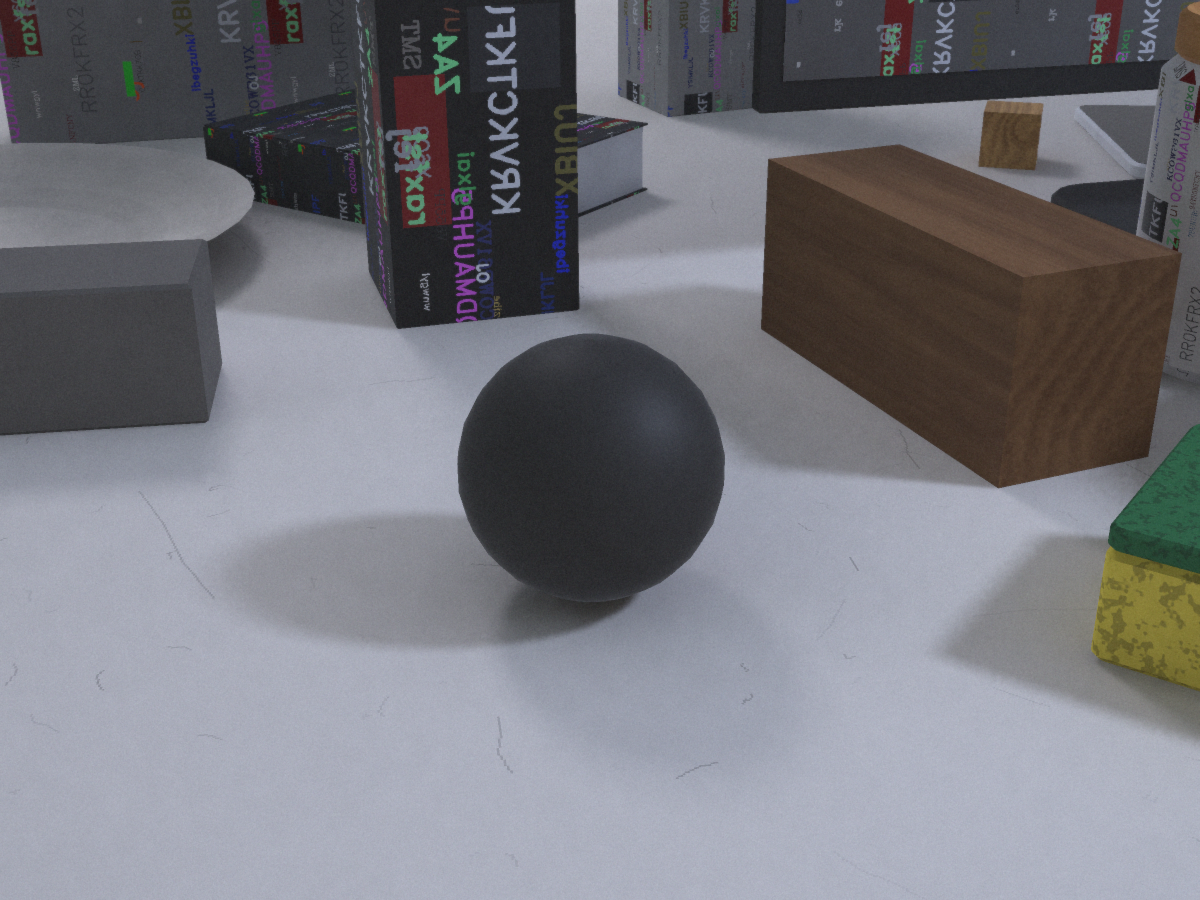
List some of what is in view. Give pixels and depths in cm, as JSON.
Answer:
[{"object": "cube", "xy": [1010, 135], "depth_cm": 76.3}, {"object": "block", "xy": [969, 309], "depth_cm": 43.0}]

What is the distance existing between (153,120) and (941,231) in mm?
542

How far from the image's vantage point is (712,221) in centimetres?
68.5

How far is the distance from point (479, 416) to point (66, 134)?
0.571 metres

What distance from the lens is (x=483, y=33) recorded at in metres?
0.520

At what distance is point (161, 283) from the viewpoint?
458 mm

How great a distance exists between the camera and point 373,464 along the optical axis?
1.473ft

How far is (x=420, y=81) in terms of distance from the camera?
0.521 metres

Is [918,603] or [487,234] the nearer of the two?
[918,603]

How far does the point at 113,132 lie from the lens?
0.833 m

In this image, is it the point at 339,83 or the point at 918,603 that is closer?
the point at 918,603

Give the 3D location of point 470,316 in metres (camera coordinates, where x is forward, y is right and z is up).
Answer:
(0.562, -0.049, 0.051)

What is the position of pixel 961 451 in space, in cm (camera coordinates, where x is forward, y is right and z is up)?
(44.6, 10.9, 0.0)

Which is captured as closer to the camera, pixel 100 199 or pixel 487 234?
pixel 487 234

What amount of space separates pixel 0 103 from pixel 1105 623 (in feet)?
2.681

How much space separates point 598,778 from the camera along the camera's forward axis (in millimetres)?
309

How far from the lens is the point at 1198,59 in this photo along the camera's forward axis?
47.1 centimetres

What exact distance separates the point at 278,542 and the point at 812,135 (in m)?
0.527
